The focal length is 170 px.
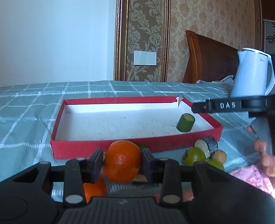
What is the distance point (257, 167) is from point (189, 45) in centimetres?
123.0

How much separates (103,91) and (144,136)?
31.2 centimetres

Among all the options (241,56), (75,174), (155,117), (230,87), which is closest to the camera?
(75,174)

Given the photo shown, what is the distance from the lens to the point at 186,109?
0.441 m

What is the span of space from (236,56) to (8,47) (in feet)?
7.170

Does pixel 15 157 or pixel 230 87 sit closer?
pixel 15 157

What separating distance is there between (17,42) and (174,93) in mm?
827

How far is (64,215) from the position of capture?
47 mm

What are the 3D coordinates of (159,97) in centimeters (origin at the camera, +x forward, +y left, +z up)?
(44.6, -5.8, 3.9)

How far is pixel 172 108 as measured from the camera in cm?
45.8

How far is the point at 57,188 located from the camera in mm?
174

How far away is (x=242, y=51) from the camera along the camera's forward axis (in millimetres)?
505

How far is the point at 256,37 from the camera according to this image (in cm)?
203.3

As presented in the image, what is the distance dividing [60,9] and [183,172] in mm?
971

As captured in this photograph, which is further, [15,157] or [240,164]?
[240,164]

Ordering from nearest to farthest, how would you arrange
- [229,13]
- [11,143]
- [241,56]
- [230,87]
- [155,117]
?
[11,143] < [155,117] < [241,56] < [230,87] < [229,13]

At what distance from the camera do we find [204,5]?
4.040ft

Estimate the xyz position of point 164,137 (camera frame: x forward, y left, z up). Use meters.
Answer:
(0.256, -0.042, -0.039)

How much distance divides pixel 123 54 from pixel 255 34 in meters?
2.547

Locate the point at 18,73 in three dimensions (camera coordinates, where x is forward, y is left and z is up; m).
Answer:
(0.716, 0.644, 0.209)

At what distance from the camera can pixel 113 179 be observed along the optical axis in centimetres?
14.2

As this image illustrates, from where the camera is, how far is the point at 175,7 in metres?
1.070
